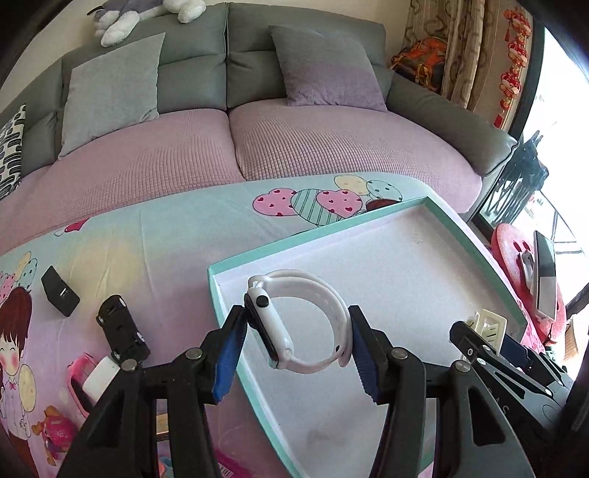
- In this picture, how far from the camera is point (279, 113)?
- Point (279, 113) has a depth from the camera of 54.2 cm.
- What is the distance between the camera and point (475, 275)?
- In this image, the depth of point (475, 275) is roughly 22.4 cm.
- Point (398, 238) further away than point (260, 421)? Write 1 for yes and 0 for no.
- 1
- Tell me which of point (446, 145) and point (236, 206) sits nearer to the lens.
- In this photo, of point (446, 145) and point (236, 206), the one closer to the camera is point (236, 206).
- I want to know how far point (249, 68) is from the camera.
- The estimated depth of point (249, 68) from the camera is 60.8 cm.
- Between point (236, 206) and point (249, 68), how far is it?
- Between point (249, 68) and point (236, 206), the distance is 70.4 cm.
